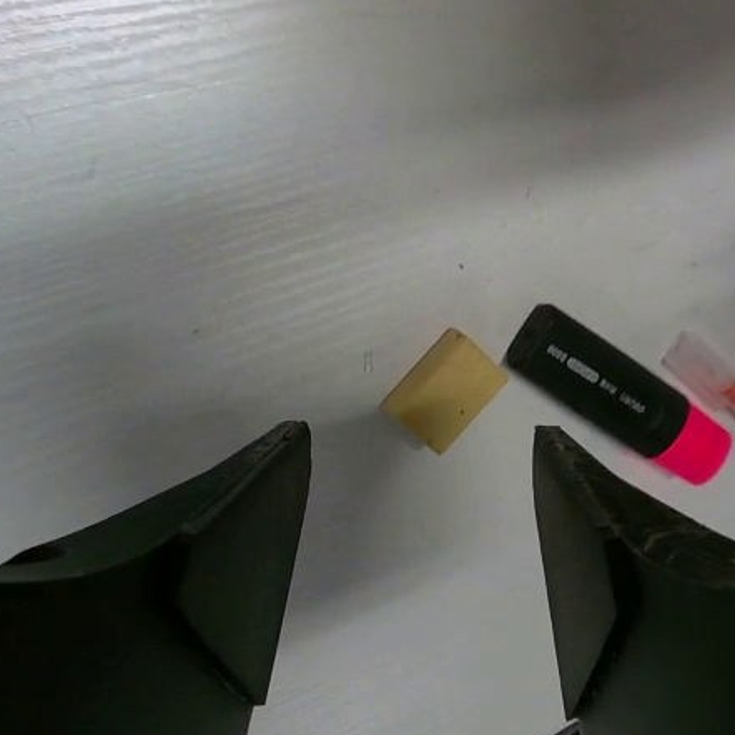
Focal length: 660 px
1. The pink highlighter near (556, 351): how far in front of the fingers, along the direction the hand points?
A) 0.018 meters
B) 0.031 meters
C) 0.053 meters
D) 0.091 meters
C) 0.053 meters
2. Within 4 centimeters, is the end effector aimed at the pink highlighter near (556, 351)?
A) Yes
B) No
B) No
